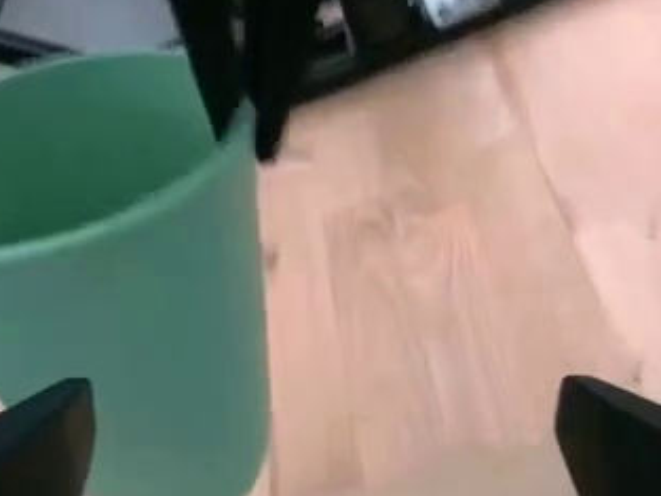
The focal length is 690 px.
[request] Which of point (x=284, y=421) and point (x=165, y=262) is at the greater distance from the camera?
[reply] point (x=284, y=421)
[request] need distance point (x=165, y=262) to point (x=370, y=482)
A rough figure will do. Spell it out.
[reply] twenty-five centimetres
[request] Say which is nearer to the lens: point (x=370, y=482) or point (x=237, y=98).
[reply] point (x=237, y=98)
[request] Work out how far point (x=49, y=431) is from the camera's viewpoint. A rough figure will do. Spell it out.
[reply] eight centimetres
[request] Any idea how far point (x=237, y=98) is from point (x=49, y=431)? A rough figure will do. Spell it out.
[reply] eight centimetres
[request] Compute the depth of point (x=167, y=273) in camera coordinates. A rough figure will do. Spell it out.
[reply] thirteen centimetres
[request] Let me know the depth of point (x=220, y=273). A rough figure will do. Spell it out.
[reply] fourteen centimetres
